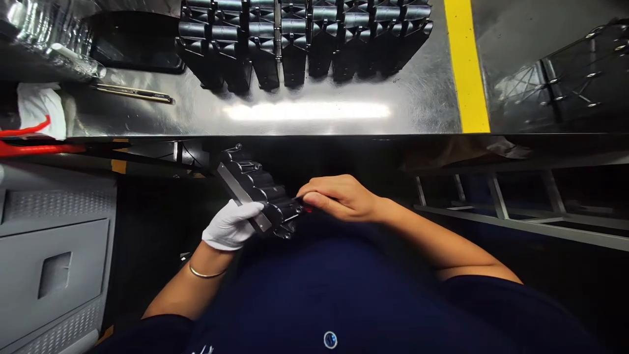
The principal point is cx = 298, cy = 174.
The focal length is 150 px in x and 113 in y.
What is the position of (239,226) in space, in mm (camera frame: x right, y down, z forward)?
(-85, 99, 223)

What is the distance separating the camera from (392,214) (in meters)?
0.199

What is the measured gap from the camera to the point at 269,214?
0.600 feet

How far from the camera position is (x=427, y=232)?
0.707 feet

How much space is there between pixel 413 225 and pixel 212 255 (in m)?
0.297

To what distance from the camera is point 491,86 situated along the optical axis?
0.936ft

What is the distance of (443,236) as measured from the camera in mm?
220

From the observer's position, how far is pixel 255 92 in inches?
11.45

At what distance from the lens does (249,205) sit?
7.69 inches

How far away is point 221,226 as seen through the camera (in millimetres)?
198

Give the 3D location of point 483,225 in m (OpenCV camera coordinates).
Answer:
(1.026, 0.376, 0.854)

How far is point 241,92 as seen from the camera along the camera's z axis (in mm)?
289

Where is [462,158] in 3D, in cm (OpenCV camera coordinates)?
(67.3, -8.4, 63.2)
